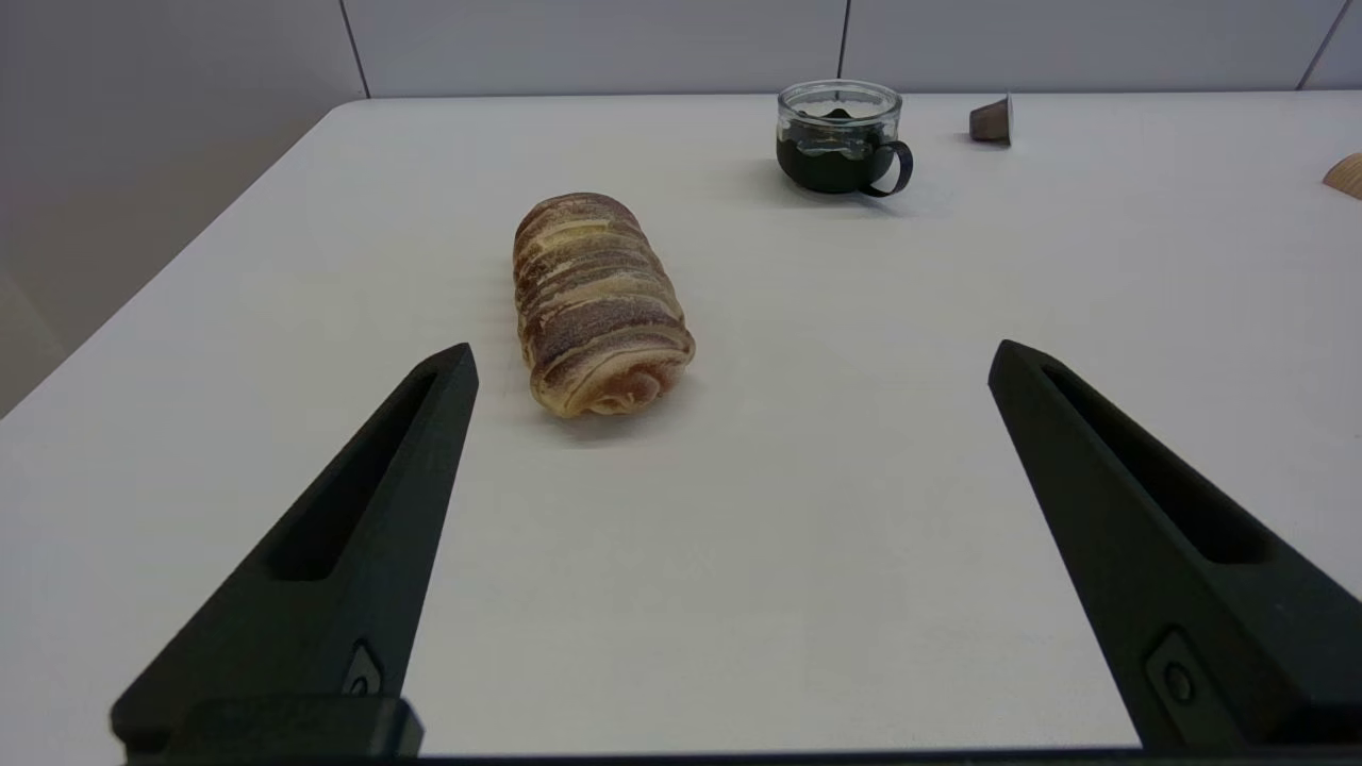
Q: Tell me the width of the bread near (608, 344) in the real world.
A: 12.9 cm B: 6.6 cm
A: B
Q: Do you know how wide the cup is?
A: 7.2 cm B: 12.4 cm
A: A
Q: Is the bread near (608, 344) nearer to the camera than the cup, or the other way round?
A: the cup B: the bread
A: B
